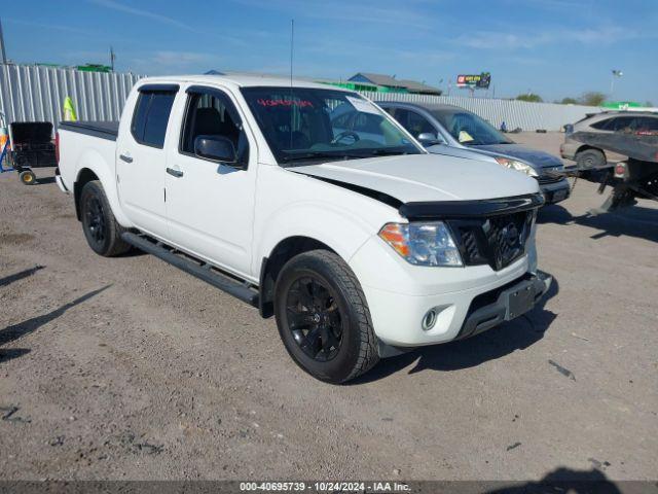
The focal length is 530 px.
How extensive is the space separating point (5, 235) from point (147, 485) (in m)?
5.61

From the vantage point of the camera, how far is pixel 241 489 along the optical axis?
262cm

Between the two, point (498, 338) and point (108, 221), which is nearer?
point (498, 338)

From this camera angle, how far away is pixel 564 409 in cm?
340

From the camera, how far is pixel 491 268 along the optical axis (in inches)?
129

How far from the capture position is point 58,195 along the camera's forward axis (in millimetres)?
9773

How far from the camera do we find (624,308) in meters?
5.16

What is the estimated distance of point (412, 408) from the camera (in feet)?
11.0

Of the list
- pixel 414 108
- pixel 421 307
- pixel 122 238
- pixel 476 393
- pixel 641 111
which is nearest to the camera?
pixel 421 307

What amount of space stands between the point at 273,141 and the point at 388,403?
6.54ft

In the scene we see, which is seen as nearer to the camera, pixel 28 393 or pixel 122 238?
pixel 28 393

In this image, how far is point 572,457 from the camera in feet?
9.59

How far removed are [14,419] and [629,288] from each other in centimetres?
578

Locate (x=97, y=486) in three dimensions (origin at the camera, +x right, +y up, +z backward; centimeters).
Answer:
(-114, -117, -259)

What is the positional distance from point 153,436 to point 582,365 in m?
3.07

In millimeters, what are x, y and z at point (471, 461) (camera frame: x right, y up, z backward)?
(775, -1166, -2873)

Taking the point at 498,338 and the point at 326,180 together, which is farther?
the point at 498,338

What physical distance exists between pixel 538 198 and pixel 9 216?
24.9 feet

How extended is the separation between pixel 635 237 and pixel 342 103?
588cm

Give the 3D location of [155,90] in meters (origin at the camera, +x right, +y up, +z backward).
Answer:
(-1.66, 1.50, -5.05)

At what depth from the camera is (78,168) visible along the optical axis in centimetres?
608

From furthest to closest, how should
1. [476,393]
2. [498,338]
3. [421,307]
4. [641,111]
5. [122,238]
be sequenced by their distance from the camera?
1. [641,111]
2. [122,238]
3. [498,338]
4. [476,393]
5. [421,307]

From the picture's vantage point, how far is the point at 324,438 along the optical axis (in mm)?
3020
